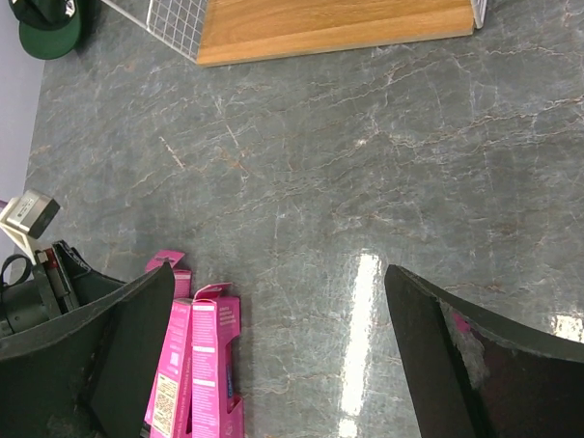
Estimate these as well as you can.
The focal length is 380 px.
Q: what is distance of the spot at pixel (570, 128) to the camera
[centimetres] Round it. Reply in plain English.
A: The spot at pixel (570, 128) sits 26 centimetres from the camera.
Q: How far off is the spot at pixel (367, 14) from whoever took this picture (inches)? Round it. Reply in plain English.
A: From the lens, the spot at pixel (367, 14) is about 13 inches away.
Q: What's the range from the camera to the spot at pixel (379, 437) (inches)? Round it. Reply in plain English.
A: The camera sees the spot at pixel (379, 437) at a depth of 12 inches.
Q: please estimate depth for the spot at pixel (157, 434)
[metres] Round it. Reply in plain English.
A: The estimated depth of the spot at pixel (157, 434) from the camera is 0.37 metres.
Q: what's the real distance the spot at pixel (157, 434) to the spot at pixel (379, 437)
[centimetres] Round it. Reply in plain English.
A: The spot at pixel (157, 434) and the spot at pixel (379, 437) sit about 22 centimetres from each other.
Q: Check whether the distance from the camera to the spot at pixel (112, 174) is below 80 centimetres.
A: yes
